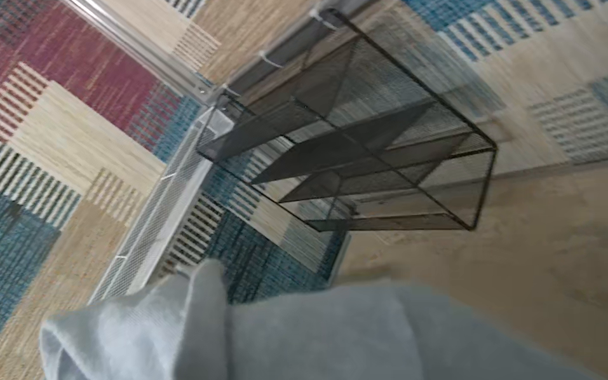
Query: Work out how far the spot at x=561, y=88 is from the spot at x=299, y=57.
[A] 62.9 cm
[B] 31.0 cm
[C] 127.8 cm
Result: B
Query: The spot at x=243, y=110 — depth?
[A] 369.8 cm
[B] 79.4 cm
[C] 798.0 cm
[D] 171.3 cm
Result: B
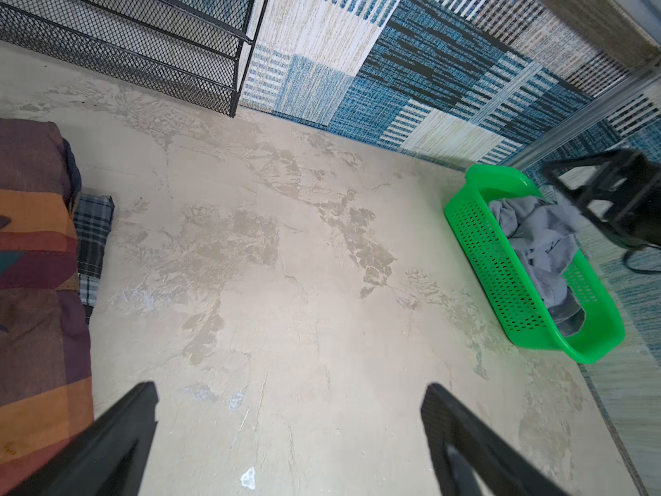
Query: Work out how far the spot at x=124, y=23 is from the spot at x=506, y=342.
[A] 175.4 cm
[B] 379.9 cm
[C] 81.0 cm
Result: C
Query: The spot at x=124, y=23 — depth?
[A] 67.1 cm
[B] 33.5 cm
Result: B
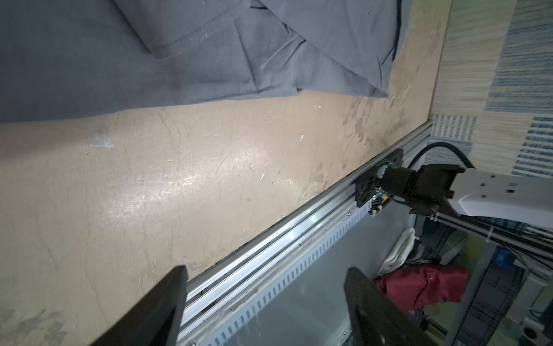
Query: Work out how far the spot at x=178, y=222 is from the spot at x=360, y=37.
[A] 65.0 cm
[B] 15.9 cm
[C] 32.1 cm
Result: C
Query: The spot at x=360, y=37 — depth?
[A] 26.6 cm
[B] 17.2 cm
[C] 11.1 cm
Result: A
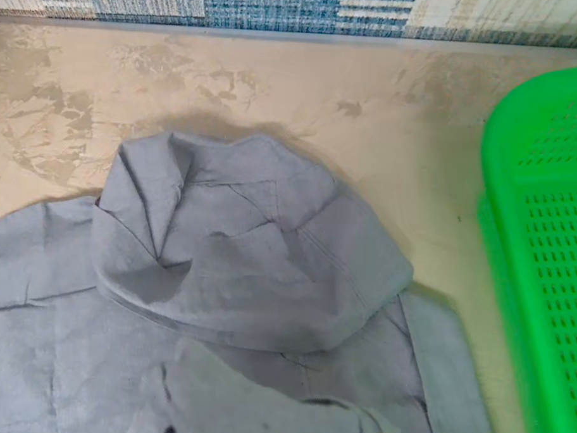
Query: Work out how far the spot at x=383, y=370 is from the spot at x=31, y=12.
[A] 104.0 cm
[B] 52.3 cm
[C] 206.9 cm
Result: B
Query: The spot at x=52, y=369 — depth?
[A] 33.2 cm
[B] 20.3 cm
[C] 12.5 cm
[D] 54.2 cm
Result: A
